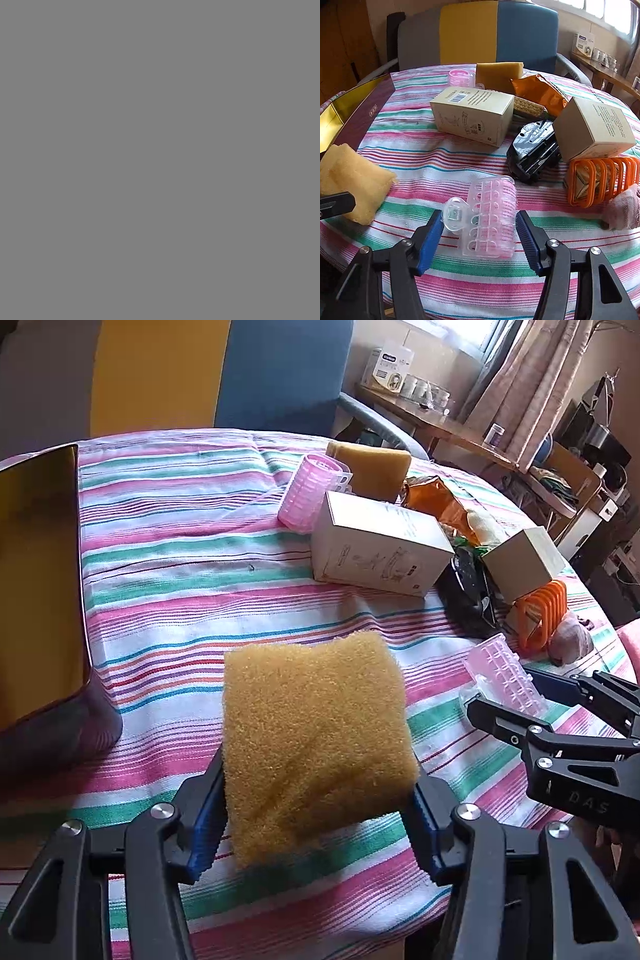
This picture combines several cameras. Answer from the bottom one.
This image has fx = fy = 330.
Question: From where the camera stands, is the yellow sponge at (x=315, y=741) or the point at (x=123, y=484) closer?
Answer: The yellow sponge at (x=315, y=741) is nearer.

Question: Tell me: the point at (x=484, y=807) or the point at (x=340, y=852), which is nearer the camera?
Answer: The point at (x=340, y=852), by the look of it.

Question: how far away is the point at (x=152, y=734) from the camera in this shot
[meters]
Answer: That's 0.134 meters.

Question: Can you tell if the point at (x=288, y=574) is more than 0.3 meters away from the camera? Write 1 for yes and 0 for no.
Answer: 0

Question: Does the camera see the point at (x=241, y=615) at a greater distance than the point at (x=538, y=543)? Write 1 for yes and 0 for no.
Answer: 0

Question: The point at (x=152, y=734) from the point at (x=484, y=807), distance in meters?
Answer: Estimated: 0.185 meters.

